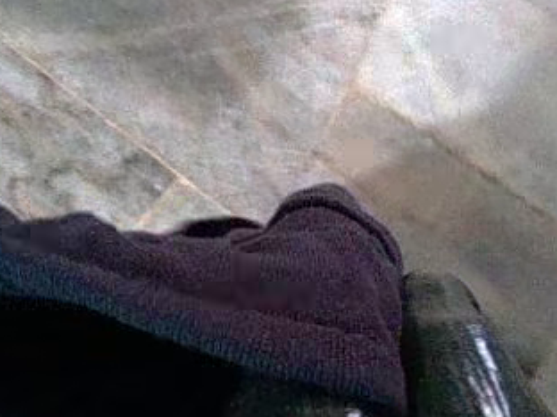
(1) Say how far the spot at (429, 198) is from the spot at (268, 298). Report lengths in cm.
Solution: 65.8 centimeters
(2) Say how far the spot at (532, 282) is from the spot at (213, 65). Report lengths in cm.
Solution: 38.6 centimeters
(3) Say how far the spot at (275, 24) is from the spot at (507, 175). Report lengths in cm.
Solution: 27.7 centimeters
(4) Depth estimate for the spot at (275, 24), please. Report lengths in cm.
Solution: 74.6 centimeters
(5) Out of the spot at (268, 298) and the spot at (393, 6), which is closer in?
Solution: the spot at (268, 298)
